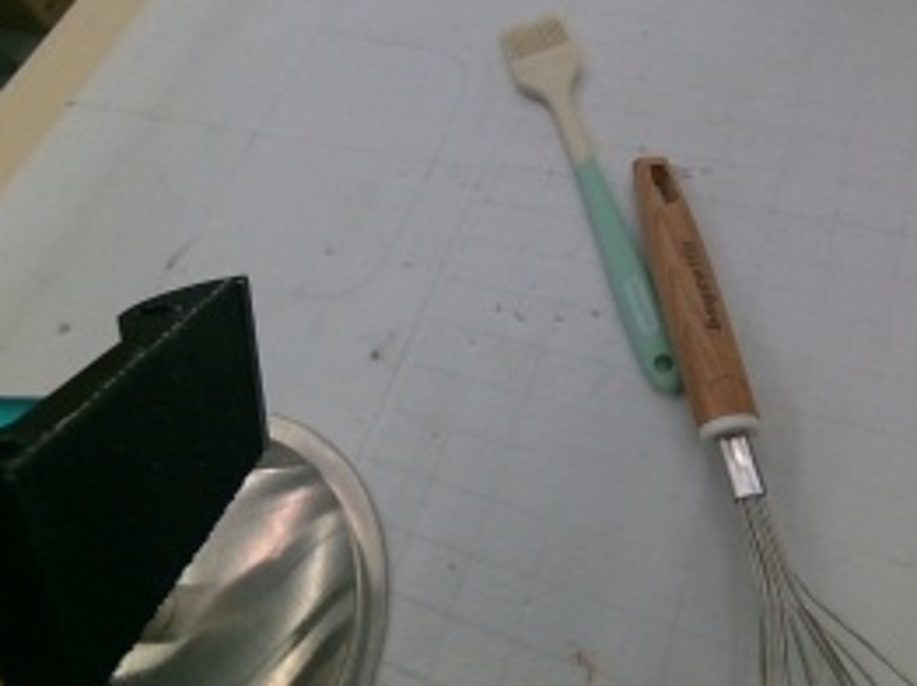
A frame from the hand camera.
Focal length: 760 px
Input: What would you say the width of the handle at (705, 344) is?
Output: 2.0 centimetres
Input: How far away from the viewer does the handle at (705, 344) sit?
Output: 25.5 centimetres
